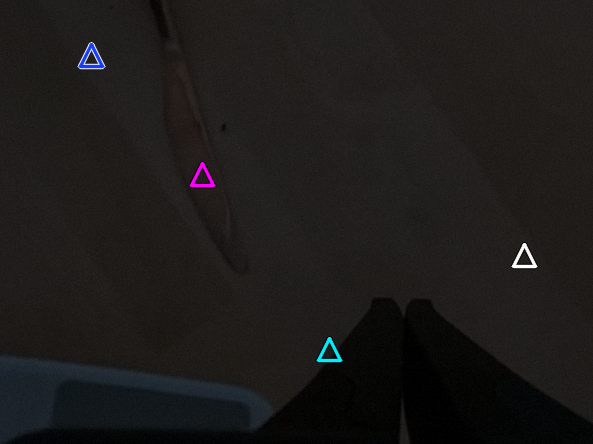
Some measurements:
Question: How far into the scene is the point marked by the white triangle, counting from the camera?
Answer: 26.5 centimetres.

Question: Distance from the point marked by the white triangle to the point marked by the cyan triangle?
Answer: 11.1 centimetres.

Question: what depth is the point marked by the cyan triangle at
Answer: 26.8 centimetres.

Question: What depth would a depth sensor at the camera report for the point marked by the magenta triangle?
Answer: 27.9 centimetres.

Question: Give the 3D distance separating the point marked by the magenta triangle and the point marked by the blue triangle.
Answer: 8.5 centimetres.

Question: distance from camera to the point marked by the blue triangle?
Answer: 28.8 centimetres.

